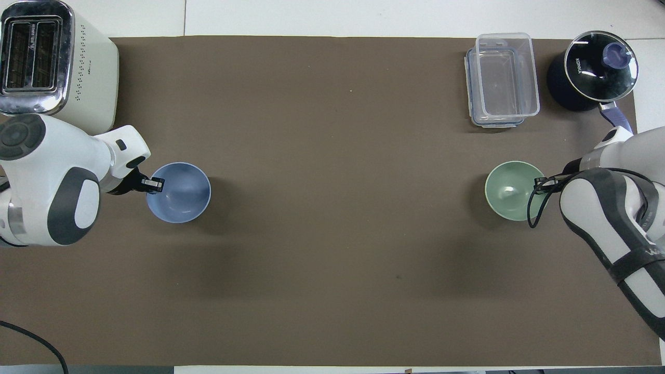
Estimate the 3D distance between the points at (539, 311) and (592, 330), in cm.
12.8
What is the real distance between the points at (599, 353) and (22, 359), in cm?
131.6
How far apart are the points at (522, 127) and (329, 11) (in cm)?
56.8
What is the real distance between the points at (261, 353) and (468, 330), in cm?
47.8
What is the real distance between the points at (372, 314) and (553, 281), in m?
0.433
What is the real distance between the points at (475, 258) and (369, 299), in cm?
27.0
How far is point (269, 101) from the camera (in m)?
0.885
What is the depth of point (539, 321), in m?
0.817
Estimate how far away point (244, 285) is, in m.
0.835
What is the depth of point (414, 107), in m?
0.880
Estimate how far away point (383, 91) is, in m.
0.886
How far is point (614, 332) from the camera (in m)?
0.815
